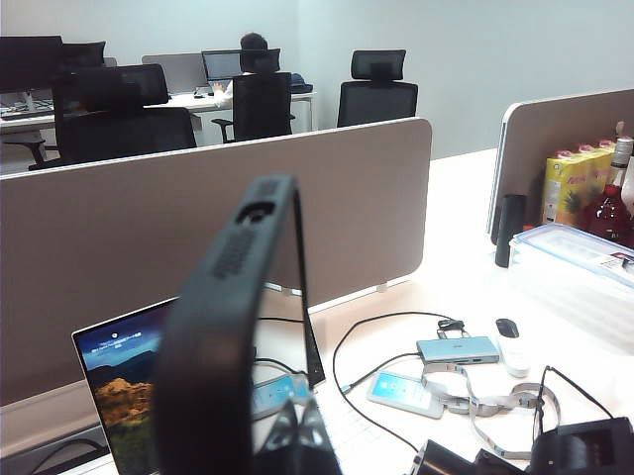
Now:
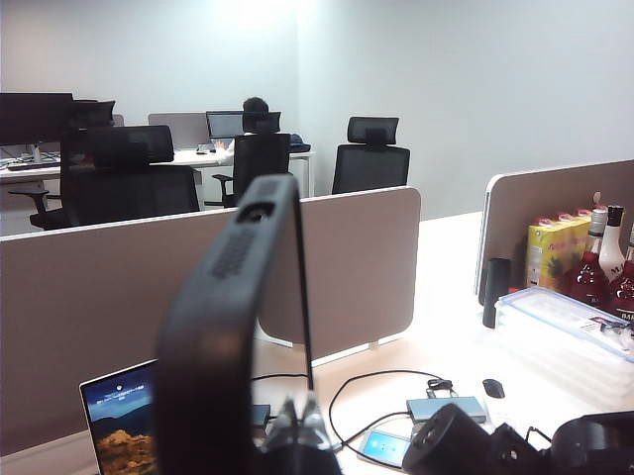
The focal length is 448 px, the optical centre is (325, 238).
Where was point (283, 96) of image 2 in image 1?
[283, 32]
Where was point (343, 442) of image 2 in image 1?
[351, 385]
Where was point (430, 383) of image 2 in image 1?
[441, 324]
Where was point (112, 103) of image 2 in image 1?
[102, 44]
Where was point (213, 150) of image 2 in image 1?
[211, 93]
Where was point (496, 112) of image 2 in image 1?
[510, 41]
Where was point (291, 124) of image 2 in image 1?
[292, 62]
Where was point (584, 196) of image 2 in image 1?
[607, 125]
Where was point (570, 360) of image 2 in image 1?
[588, 298]
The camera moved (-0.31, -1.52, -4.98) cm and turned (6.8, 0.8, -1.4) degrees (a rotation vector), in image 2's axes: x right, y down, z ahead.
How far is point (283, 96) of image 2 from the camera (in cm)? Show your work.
Match in image 1: (283, 32)
Lens distortion: small
With the camera's turn undone = (283, 32) rotated by (-6.8, -0.8, 1.4) degrees = (283, 92)
Parallax in y = 92 - 96 = -4 px, too small to triangulate
Depth ≈ 497.1 cm
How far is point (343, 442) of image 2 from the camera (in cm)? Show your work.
Match in image 1: (351, 385)
Lens distortion: small
With the camera's turn undone = (351, 385) rotated by (-6.8, -0.8, 1.4) degrees = (341, 447)
Parallax in y = 447 - 442 = 5 px, too small to triangulate
Depth ≈ 71.0 cm
